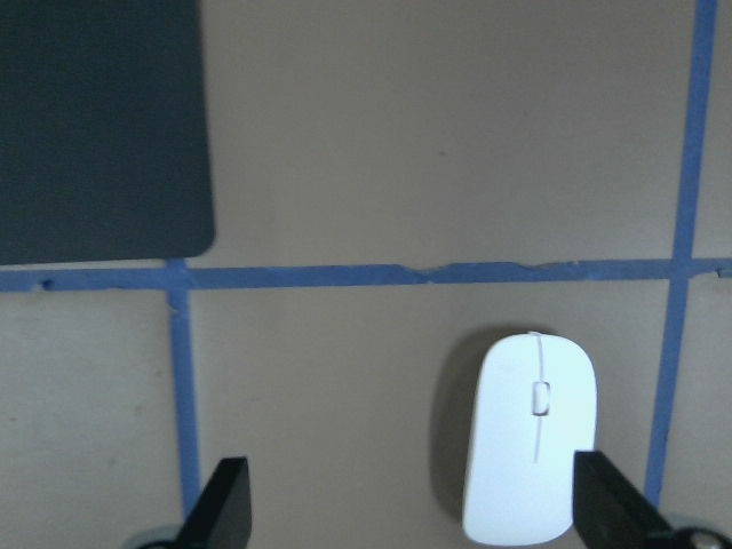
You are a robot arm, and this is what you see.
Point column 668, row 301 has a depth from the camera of 10.2 inches.
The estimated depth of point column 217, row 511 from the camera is 4.6 inches.
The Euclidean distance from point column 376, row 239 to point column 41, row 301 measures 6.1 inches.
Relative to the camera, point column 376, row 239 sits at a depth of 9.6 inches.
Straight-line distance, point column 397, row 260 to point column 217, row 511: 5.9 inches.
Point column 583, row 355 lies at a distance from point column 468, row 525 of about 3.8 inches.
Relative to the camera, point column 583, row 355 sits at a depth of 9.6 inches.
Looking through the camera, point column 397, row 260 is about 9.7 inches away.
